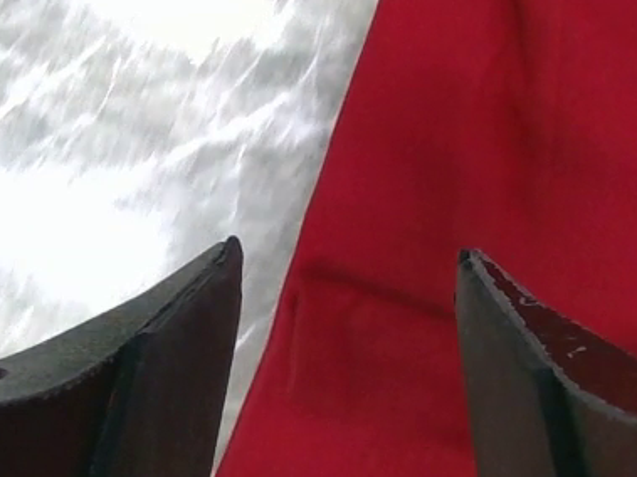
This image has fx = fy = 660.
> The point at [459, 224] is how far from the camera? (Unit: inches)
I'd estimate 10.2 inches.
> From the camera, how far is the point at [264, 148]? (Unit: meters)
Depth: 0.252 meters.
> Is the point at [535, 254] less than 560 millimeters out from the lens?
yes
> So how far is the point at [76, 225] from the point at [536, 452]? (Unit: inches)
That's roughly 8.4 inches.
